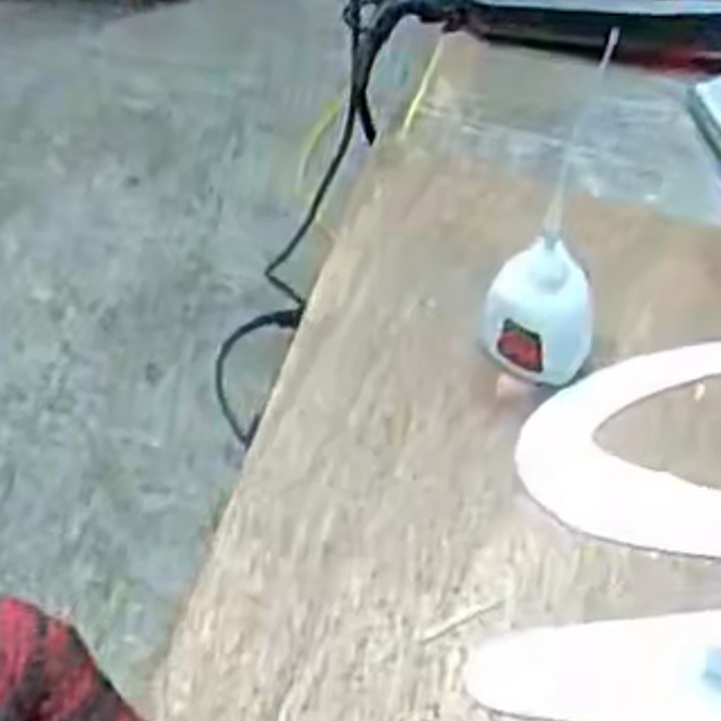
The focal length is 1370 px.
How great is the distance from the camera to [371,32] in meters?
0.685

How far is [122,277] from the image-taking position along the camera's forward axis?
1.497 meters

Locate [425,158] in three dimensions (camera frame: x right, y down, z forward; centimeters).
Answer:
(3.0, -9.3, 62.2)

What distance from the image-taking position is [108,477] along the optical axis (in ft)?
4.658

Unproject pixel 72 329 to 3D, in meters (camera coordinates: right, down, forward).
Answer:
(-0.306, -0.034, 1.479)

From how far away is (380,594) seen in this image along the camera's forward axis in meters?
0.526

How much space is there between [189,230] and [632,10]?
0.940m

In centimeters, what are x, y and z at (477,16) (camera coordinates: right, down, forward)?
(5.7, -16.7, 65.6)

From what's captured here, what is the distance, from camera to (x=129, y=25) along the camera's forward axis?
165.9 centimetres

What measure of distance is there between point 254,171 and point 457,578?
3.447 feet

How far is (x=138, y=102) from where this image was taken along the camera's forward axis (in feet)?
5.277

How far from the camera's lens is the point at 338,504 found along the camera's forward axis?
1.786 feet

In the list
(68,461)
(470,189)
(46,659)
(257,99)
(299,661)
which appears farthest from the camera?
(257,99)

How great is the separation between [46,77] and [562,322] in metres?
1.269

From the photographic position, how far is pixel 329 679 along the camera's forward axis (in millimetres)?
515

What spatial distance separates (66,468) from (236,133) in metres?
0.416

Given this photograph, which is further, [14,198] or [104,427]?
[14,198]

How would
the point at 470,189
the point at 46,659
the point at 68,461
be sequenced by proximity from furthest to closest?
the point at 68,461 > the point at 470,189 > the point at 46,659

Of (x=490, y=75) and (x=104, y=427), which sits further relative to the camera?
(x=104, y=427)

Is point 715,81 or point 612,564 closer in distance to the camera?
point 612,564

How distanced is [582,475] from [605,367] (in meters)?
0.049

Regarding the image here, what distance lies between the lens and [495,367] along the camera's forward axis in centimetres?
56.5

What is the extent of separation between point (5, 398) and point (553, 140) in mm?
928
